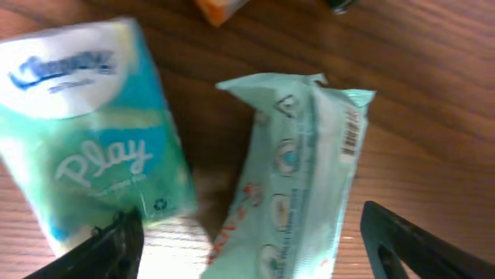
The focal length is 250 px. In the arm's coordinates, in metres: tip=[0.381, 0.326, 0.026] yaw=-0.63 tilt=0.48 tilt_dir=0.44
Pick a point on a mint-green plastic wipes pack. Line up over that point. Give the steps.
Mint-green plastic wipes pack: pixel (275, 243)
Spot straight below the gripper: (241, 225)
Gap right in the image ≈ 0.008 m
Gap up in the image ≈ -0.001 m
Image right, in the arm's axes = (cos(yaw), sin(yaw)) = (cos(-0.63), sin(-0.63)) = (0.808, -0.589)
Image up, in the arm's axes = (-sin(yaw), cos(yaw)) = (0.589, 0.808)
Move = gap right · image right + gap up · image up = 0.008 · (0.808, -0.589) + (-0.001) · (0.589, 0.808) = (0.006, -0.006) m
Goal = tip + move = (0.381, 0.326) + (0.006, -0.006) = (0.387, 0.320) m
Distance to move = √(0.006² + (-0.006)²) = 0.008 m
Lined up before the move (within 0.02 m)? 0.008 < 0.02, so yes
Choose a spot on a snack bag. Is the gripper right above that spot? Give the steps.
Snack bag: pixel (90, 147)
Spot straight below the gripper: (241, 225)
Gap right in the image ≈ -0.052 m
Gap up in the image ≈ 0.033 m
Image right, in the arm's axes = (cos(yaw), sin(yaw)) = (cos(-0.63), sin(-0.63)) = (0.808, -0.589)
Image up, in the arm's axes = (-sin(yaw), cos(yaw)) = (0.589, 0.808)
Move = gap right · image right + gap up · image up = -0.052 · (0.808, -0.589) + 0.033 · (0.589, 0.808) = (-0.023, 0.057) m
Goal = tip + move = (0.381, 0.326) + (-0.023, 0.057) = (0.358, 0.383) m
Distance to move = √((-0.023)² + 0.057²) = 0.061 m
Lined up (within 0.02 m)? 0.061 ≥ 0.02, so no
